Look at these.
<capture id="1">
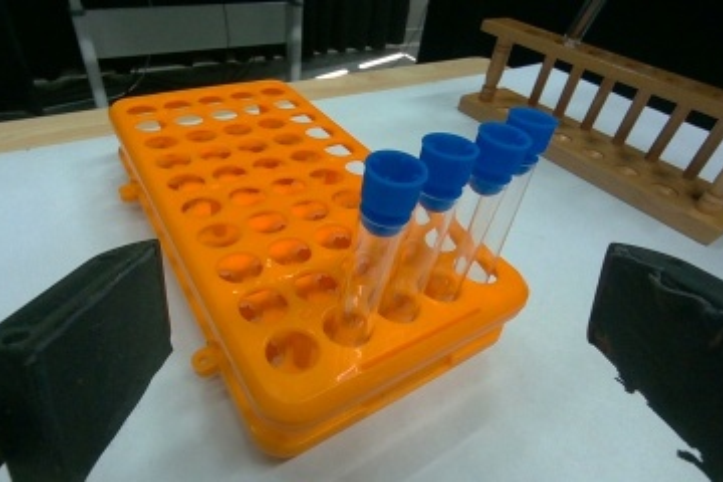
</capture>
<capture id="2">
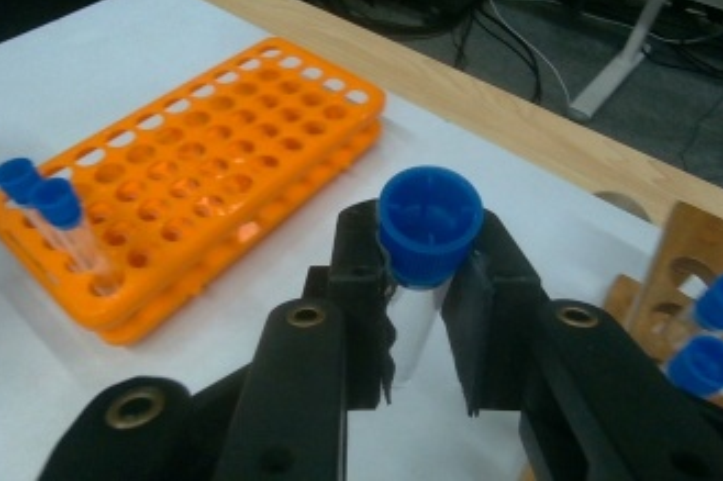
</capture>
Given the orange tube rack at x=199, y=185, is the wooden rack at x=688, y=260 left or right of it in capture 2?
Right
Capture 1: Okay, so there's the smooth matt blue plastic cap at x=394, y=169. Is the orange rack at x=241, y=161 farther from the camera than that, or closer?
Farther
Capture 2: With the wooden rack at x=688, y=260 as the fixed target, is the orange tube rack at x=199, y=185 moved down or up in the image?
Down
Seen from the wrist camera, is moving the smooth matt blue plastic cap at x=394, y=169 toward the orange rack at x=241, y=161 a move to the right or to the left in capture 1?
Left
